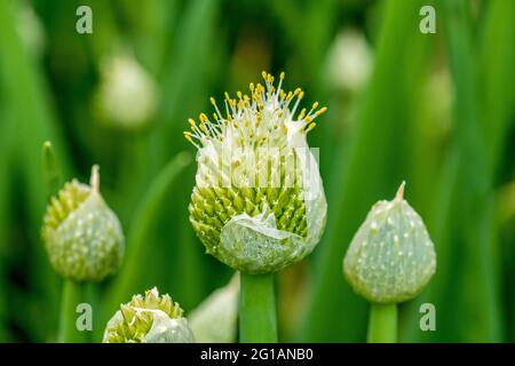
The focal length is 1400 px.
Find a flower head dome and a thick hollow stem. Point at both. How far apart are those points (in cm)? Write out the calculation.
Flower head dome: pixel (258, 180), depth ≈ 36.7 cm
Thick hollow stem: pixel (258, 309), depth ≈ 38.9 cm
Gap in the image plane ≈ 3.6 cm
Depth gap = 38.9 - 36.7 = 2.2 cm
Distance = sqrt(gap in the image plane^2 + depth gap^2) = sqrt(3.6^2 + 2.2^2) = 4.2 cm
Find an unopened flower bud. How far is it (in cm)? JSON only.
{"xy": [390, 254], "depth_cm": 39.8}
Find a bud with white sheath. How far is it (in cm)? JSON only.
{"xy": [149, 321], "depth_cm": 36.8}
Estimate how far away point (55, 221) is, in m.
0.428
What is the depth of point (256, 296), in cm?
38.9
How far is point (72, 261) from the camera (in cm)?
41.6
